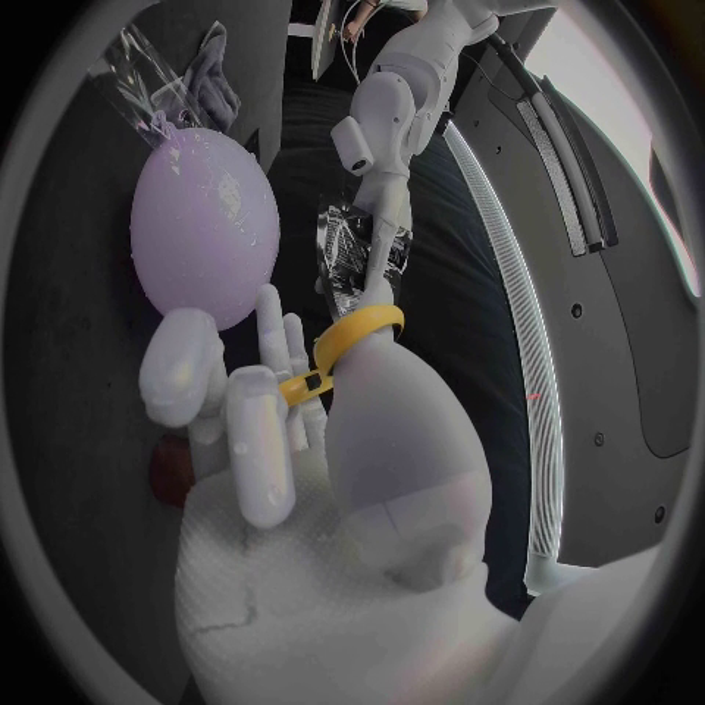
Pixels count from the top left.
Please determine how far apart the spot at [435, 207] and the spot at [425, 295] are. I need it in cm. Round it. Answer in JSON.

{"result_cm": 73}

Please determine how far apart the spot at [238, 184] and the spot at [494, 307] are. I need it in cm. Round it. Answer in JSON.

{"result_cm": 152}

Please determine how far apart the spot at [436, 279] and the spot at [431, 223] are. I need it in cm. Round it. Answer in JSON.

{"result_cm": 40}

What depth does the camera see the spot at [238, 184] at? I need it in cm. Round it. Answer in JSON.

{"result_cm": 13}

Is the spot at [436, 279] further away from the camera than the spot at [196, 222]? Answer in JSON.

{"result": true}

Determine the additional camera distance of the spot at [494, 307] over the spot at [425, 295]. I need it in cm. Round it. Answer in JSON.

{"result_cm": 15}

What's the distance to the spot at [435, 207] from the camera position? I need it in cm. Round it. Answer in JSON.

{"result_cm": 126}

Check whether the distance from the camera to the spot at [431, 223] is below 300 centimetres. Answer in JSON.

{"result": true}

